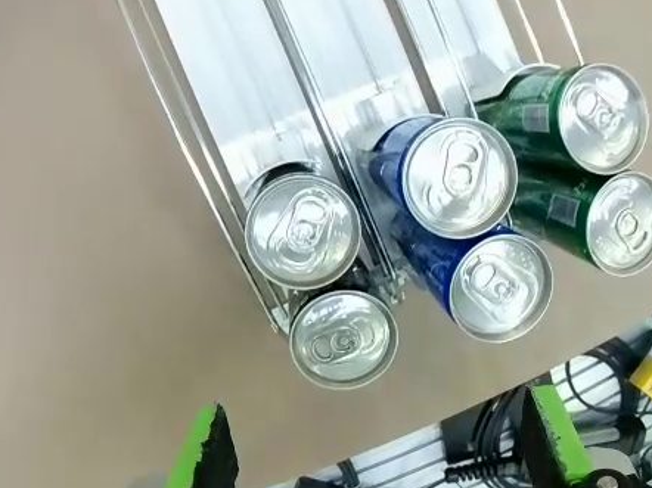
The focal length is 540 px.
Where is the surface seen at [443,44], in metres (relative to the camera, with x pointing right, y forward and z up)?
(0.078, 0.338, 0.135)

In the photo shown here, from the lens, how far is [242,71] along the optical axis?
330 mm

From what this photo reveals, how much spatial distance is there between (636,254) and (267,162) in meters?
0.228

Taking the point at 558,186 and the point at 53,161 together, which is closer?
the point at 558,186

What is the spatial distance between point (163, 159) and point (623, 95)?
0.914 feet

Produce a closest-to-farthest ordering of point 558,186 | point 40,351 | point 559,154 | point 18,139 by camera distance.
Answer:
point 559,154
point 558,186
point 18,139
point 40,351

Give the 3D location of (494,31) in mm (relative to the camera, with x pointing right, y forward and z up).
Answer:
(116, 339, 148)

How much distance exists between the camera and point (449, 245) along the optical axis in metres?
0.242

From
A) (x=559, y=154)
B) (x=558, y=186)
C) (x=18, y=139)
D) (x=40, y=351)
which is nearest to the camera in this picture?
(x=559, y=154)

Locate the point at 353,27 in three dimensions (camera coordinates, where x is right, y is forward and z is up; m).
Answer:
(0.017, 0.331, 0.142)

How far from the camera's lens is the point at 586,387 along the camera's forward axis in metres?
0.582

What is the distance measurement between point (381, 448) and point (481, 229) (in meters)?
0.426

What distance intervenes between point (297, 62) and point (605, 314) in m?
0.312

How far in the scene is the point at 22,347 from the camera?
366mm

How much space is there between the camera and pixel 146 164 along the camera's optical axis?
0.344 m

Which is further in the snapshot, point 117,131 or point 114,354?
point 114,354

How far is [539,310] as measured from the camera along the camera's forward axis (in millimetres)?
235

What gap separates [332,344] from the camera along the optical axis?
248 mm

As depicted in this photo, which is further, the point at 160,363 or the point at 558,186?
the point at 160,363

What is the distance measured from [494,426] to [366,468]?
0.155m

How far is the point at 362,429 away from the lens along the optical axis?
1.318 feet

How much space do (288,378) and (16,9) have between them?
0.338 m

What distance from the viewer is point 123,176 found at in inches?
13.56
